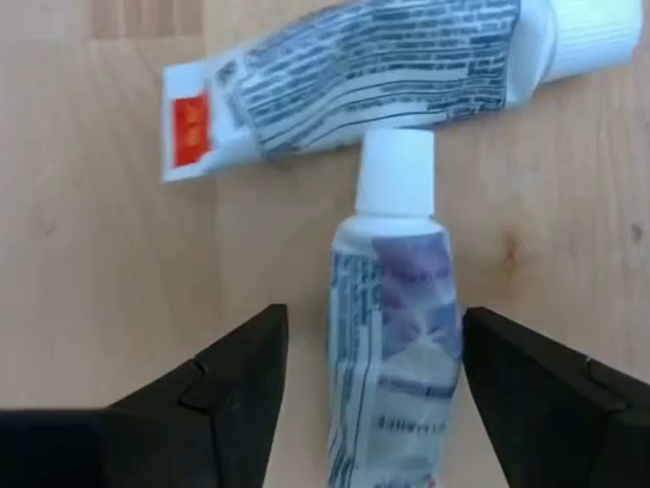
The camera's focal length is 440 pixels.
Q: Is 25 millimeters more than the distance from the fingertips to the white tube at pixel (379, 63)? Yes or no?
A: No.
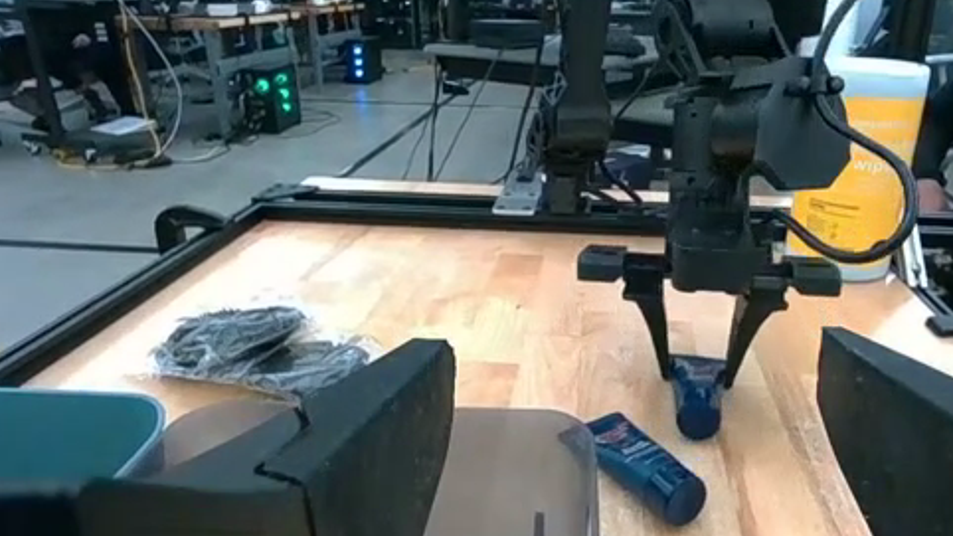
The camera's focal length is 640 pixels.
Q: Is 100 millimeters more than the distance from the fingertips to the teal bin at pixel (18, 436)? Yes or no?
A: No.
